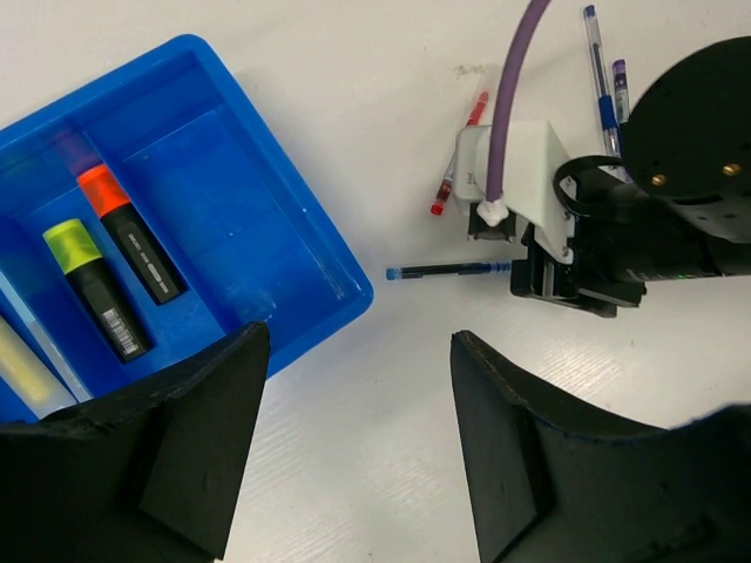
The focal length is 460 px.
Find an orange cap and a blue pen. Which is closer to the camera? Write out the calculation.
Orange cap: pixel (106, 194), depth ≈ 31.7 cm
Blue pen: pixel (608, 122), depth ≈ 40.4 cm
Depths: 31.7 < 40.4
Answer: orange cap
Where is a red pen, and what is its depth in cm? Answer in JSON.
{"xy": [491, 75], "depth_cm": 39.4}
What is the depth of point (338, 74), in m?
0.372
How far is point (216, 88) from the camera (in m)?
0.279
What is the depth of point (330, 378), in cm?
35.6
